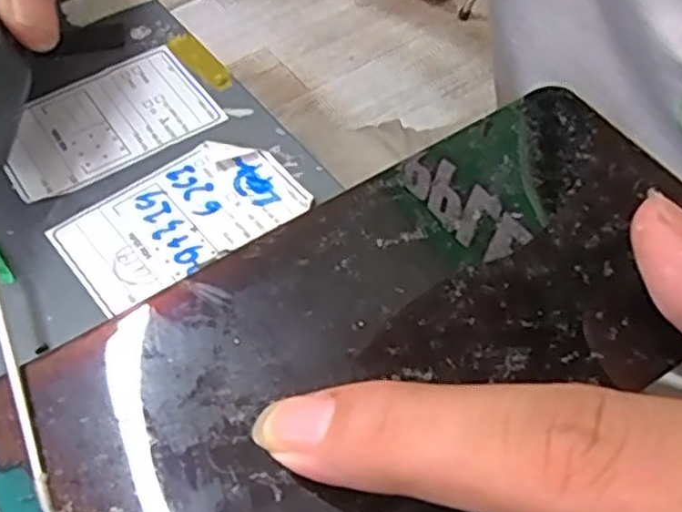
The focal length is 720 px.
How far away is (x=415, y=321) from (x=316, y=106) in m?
1.17

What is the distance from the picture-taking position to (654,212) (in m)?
0.13

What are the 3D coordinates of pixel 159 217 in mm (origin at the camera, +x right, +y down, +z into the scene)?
(-47, -9, 186)

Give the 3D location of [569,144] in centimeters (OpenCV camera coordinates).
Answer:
(5.2, -2.5, 17.1)

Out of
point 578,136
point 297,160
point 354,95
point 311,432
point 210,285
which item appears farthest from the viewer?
point 354,95

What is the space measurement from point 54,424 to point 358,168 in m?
0.38

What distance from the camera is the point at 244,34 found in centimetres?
140.5

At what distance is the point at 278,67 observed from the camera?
1.34 meters

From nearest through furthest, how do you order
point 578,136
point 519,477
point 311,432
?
point 519,477
point 311,432
point 578,136

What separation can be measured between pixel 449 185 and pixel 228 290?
55 millimetres

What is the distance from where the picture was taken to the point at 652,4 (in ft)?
0.86

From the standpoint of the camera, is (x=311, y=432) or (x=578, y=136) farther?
(x=578, y=136)

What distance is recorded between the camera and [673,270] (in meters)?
0.13

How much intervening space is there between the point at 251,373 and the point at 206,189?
69 mm

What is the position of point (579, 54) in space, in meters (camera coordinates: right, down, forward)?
(0.100, -0.084, 0.320)

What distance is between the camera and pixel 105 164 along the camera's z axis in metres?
0.20

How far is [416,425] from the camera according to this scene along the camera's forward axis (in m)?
0.11

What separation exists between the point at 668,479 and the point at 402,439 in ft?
0.12

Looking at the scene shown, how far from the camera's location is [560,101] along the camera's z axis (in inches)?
7.03

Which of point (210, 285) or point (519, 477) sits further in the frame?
point (210, 285)

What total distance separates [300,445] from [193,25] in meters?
1.40

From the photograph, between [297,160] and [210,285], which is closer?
[210,285]

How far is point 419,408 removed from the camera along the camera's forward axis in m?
0.11
